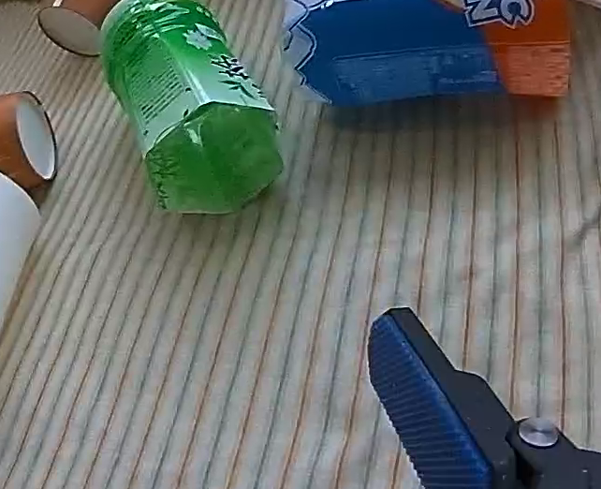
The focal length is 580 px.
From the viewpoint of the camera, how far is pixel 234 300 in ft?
0.760

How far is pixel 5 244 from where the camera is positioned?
237 mm

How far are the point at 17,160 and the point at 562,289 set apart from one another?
261mm

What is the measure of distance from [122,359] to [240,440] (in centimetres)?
6.5

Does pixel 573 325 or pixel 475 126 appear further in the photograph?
pixel 475 126

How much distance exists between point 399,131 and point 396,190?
1.32 inches

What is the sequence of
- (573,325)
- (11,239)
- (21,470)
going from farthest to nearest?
1. (11,239)
2. (21,470)
3. (573,325)

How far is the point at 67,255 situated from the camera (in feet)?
0.884

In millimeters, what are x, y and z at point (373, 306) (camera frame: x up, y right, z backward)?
(-23, 28, -214)

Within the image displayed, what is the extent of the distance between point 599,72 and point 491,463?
222mm

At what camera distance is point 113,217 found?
278 mm

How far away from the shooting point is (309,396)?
0.202 meters

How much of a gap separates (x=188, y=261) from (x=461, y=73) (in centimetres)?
14.1

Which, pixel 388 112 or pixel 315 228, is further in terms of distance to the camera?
pixel 388 112

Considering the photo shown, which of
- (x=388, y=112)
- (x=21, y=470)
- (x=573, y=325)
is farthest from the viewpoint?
(x=388, y=112)

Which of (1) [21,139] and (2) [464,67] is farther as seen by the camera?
(1) [21,139]

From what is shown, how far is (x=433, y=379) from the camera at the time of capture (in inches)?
3.96

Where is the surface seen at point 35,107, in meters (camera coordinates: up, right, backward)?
(0.077, -0.150, -0.297)

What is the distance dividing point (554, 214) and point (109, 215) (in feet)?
0.681

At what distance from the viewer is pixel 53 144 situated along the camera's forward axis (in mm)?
316

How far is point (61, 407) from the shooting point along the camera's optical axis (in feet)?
0.728

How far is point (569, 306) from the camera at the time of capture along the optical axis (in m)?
0.191

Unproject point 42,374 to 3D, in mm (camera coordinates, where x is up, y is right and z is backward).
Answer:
(-61, -111, -234)
